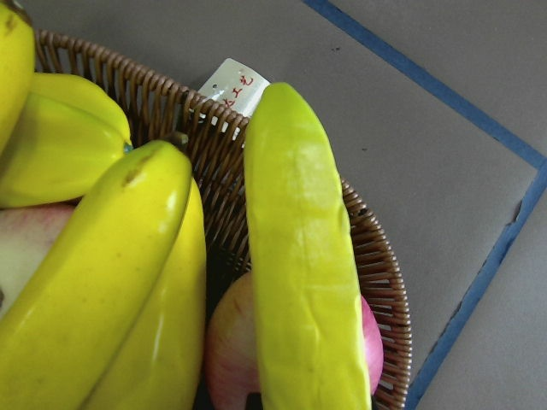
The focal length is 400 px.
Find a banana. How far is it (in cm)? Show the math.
Pixel: (65, 328)
Edge pixels: (48, 251), (140, 312)
Size in pixels = √((140 − 48)² + (312 − 251)²) = 110 px
Physical size ≈ 3.4 cm
Distance from the camera = focal length × physical size ÷ size in pixels = 400 × 3.4 ÷ 110 = 12.4 cm
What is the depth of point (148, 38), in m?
0.23
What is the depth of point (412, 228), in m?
0.25
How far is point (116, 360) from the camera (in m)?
0.13
